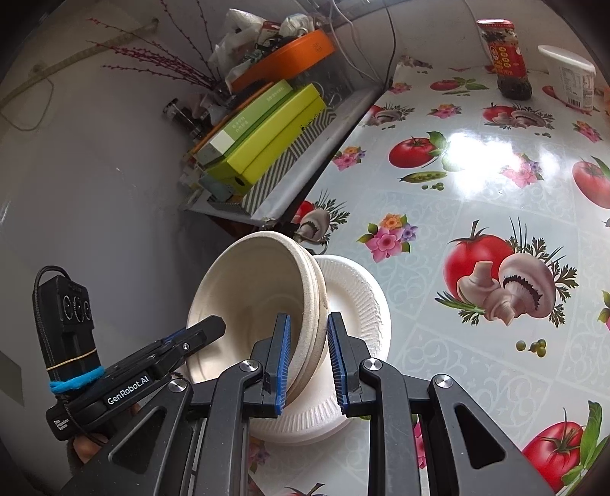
Operator: Which would the camera see as farther away: the surface at (344, 348) or the surface at (215, 79)?
Robot: The surface at (215, 79).
Operator: Distance from camera: which is greater, the surface at (352, 355) or the surface at (376, 64)?
Robot: The surface at (376, 64).
Operator: Distance of the surface at (167, 302) from the lens?
Robot: Around 96.4 cm.
Operator: In terms of distance to the camera, which is greater: the surface at (303, 152) or the surface at (451, 345)?
Robot: The surface at (303, 152).
